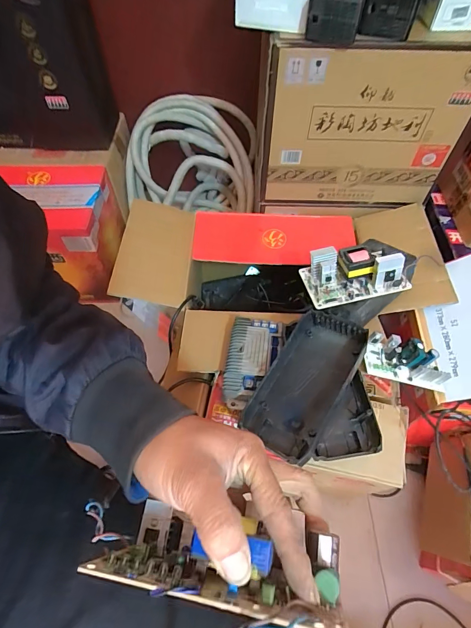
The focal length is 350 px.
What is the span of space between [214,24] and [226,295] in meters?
0.662

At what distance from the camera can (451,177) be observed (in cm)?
76.8

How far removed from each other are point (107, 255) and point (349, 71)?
693 millimetres

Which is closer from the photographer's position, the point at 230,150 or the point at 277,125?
the point at 277,125

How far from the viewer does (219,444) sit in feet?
0.781

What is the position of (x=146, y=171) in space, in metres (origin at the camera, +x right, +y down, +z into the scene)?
(-0.262, -0.420, 1.032)

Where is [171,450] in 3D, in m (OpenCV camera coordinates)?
(-0.041, 0.089, 0.228)

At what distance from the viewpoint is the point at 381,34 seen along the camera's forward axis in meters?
0.563

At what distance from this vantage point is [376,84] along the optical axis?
60.2 cm

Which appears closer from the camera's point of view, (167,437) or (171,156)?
(167,437)

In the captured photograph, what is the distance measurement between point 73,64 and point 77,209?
331mm

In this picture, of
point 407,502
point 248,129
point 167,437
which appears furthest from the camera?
point 248,129

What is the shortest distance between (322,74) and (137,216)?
466mm

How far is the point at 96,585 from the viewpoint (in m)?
0.291

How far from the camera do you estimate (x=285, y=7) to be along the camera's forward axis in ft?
1.748

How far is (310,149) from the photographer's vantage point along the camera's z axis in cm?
71.3

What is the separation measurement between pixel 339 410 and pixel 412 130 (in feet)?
1.792

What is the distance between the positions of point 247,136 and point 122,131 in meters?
0.366

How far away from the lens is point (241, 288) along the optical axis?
966 mm

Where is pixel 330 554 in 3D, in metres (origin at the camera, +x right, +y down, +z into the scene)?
(0.062, 0.158, 0.230)

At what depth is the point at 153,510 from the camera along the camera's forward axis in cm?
27.1

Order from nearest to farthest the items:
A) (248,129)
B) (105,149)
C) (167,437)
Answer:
(167,437), (105,149), (248,129)

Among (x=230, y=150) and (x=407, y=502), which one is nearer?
(x=407, y=502)
